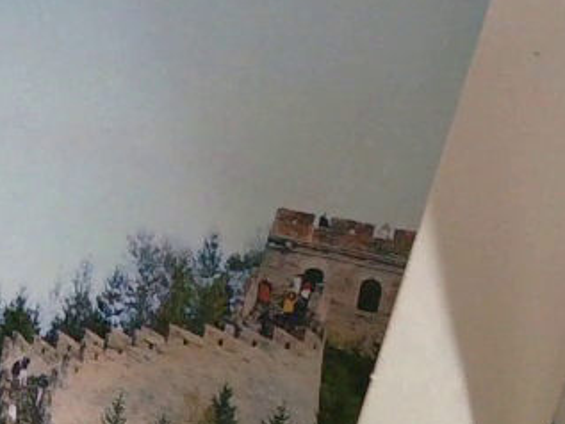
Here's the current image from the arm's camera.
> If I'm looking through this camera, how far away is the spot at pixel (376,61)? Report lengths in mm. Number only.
108
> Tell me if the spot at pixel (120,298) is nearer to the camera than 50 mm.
no
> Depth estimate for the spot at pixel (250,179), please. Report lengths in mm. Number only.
117
